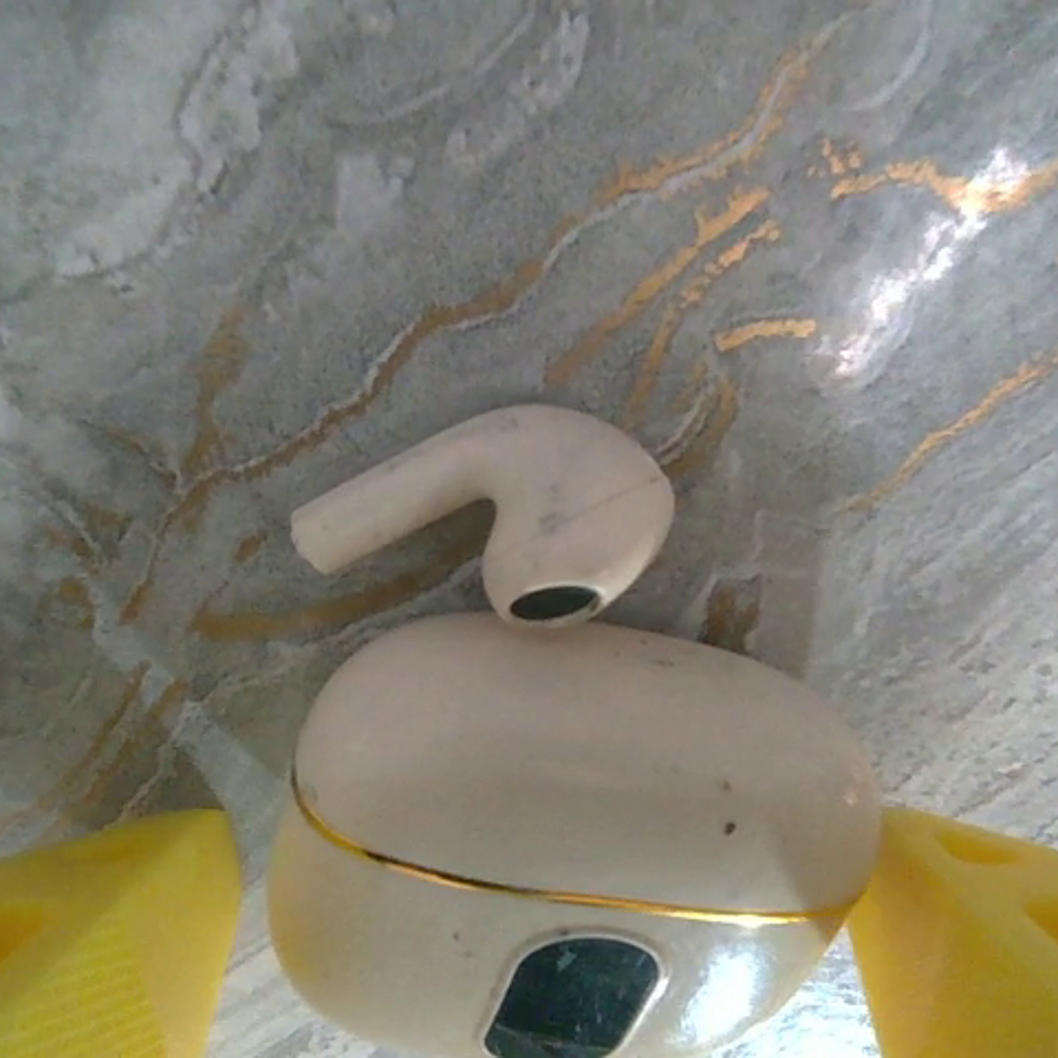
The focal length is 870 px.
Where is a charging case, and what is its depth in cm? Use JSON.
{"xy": [589, 838], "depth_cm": 6.5}
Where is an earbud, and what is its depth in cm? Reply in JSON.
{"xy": [585, 505], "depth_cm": 6.6}
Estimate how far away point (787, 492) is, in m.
0.080
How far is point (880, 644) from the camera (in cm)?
9.0
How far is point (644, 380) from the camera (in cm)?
7.4
